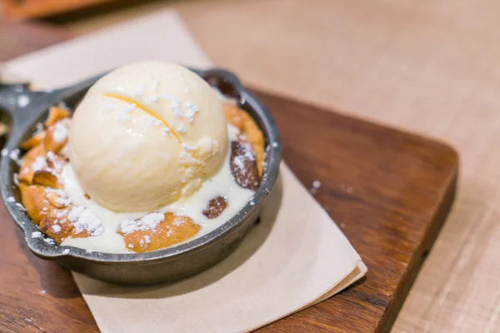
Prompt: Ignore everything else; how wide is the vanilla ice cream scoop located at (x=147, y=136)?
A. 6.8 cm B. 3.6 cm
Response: A

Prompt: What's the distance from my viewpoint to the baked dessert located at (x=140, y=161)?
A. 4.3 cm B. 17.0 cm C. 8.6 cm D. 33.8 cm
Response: D

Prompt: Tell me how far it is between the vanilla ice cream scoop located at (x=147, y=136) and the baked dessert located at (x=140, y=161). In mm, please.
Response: 11 mm

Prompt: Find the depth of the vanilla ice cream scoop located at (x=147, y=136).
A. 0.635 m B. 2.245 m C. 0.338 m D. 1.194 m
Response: C

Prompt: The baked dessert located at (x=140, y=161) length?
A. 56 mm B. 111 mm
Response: B

